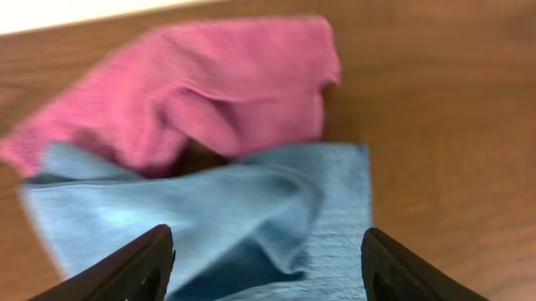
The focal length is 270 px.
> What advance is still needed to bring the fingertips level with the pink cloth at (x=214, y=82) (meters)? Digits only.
0.137
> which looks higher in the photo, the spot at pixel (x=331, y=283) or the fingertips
The fingertips
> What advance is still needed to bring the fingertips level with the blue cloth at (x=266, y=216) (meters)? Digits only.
0.078
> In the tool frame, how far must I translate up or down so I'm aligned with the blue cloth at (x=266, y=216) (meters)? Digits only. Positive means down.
0.048
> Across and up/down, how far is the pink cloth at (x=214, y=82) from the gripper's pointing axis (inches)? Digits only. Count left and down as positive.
1.6, -1.2
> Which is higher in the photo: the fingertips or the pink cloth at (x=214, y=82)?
The pink cloth at (x=214, y=82)
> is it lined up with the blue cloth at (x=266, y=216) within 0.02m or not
No
